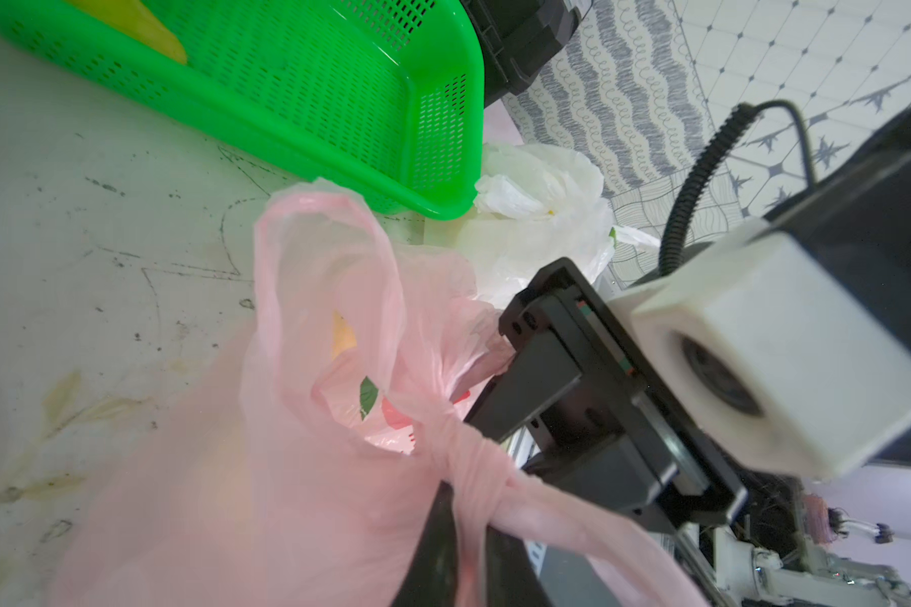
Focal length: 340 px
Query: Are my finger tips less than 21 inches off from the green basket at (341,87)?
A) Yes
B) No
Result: A
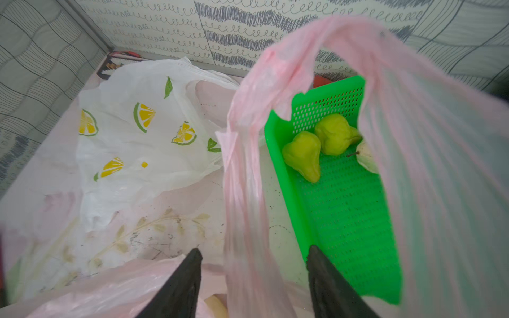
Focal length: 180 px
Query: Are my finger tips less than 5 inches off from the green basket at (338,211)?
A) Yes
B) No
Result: B
